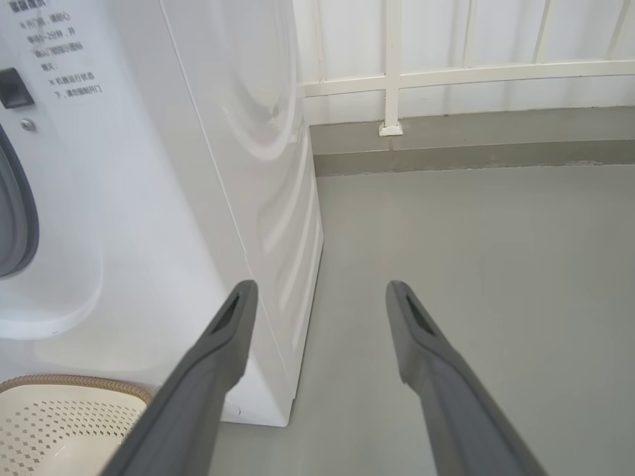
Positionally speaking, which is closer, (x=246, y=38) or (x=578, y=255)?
(x=246, y=38)

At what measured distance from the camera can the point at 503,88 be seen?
1157mm

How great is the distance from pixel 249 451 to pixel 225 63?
49.1 cm

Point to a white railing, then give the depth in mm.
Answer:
[483,75], 1025 mm

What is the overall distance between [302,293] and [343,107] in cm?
88.1

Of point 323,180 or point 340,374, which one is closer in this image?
point 340,374

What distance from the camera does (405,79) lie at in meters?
1.07

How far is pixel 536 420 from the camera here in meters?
0.44

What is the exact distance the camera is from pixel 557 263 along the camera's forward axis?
67.8 cm

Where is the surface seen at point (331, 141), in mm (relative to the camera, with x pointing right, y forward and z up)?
(43, 1153, 334)

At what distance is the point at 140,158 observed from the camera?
0.645 ft

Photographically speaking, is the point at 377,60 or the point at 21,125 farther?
the point at 377,60

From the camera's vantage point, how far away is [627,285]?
1.996 ft

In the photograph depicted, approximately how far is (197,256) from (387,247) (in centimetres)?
60.0

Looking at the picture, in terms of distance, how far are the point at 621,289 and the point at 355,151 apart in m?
0.76

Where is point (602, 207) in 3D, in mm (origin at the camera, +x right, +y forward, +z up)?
(709, 808, 75)

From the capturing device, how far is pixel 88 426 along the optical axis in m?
0.46

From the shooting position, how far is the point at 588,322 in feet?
1.83
